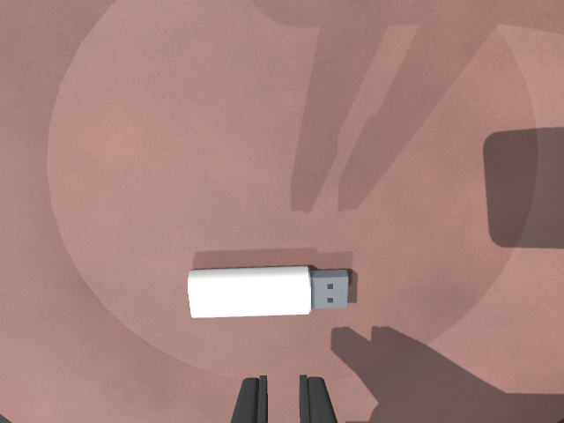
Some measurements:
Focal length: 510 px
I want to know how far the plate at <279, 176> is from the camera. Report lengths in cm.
15.0 cm

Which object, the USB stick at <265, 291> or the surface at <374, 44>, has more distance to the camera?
The USB stick at <265, 291>

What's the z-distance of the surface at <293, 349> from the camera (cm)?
17.9 cm

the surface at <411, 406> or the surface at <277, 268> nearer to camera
The surface at <277, 268>

